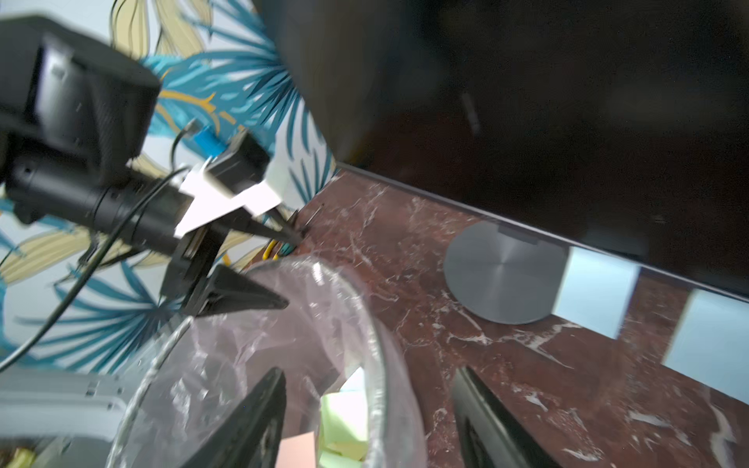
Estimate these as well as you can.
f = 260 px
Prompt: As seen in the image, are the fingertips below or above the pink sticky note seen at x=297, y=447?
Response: Above.

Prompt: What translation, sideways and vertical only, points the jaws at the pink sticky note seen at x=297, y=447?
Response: 0.078 metres left and 0.237 metres down.

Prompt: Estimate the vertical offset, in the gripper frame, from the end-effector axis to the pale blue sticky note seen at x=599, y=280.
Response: 0.072 metres down.

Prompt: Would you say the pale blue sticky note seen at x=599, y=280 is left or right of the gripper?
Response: Right.

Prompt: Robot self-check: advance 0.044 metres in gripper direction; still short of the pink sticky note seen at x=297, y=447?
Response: Yes.

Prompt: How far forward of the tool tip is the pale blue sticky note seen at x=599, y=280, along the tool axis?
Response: About 0.153 metres.

